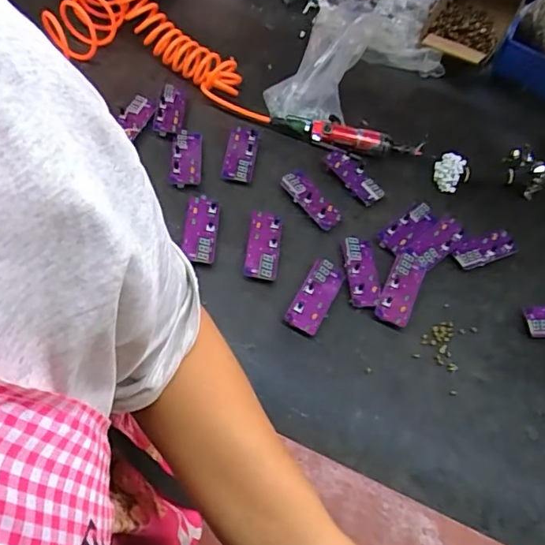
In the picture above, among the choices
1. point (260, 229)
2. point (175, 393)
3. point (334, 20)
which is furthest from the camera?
point (334, 20)

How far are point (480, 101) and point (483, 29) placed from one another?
14.4cm

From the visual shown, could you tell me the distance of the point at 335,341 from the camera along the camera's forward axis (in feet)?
2.417

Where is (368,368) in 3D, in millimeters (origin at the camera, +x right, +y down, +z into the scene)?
(132, 132, 717)

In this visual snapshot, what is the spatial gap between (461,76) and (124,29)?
0.638 metres

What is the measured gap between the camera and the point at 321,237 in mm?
820

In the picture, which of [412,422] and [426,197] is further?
[426,197]

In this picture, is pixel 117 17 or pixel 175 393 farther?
pixel 117 17

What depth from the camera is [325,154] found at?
35.09 inches

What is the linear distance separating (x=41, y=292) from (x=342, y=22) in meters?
0.928

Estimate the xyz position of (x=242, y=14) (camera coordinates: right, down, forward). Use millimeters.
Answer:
(-62, -536, 1075)

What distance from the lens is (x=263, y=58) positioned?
1.088 metres

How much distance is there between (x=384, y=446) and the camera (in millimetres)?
662

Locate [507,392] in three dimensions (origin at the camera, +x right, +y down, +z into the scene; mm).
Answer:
(322, 164, 718)

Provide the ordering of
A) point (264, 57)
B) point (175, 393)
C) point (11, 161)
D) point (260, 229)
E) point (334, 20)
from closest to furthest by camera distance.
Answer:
point (11, 161) < point (175, 393) < point (260, 229) < point (334, 20) < point (264, 57)

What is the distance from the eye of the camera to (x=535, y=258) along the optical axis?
2.732 ft

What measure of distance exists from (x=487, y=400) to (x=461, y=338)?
91 millimetres

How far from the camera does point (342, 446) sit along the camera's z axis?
65.8cm

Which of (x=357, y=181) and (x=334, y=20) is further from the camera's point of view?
(x=334, y=20)

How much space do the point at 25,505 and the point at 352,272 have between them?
2.065 ft

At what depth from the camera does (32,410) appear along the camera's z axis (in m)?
0.191

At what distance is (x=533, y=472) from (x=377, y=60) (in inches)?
29.83

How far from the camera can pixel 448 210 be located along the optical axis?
2.884ft
